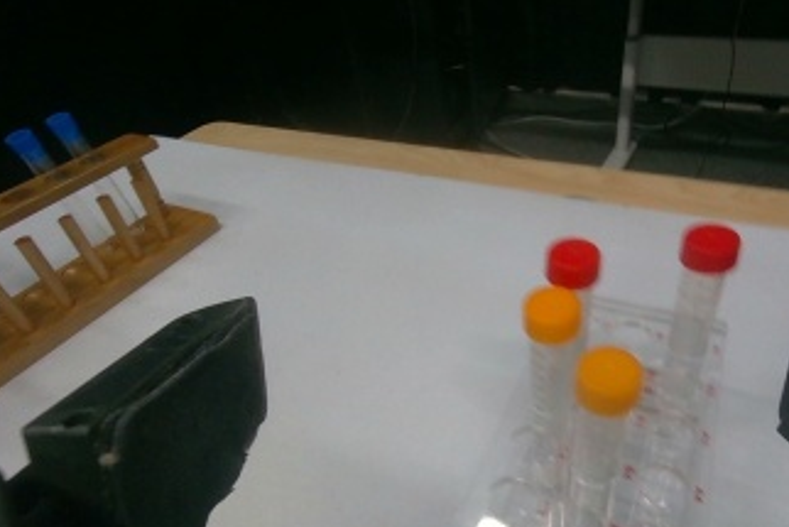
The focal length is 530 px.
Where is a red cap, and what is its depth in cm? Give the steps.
Position in the image: (574, 256)
Edge pixels: (547, 263), (599, 263)
Size in pixels = 599 - 547 = 52 px
Actual size ≈ 1.9 cm
Depth = focal length × actual size / size in pixels = 530 × 1.9 / 52 = 19.4 cm
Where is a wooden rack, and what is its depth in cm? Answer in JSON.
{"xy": [33, 319], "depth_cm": 38.0}
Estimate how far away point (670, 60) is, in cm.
159.3
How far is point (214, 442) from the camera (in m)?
0.072
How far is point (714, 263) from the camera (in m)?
0.196
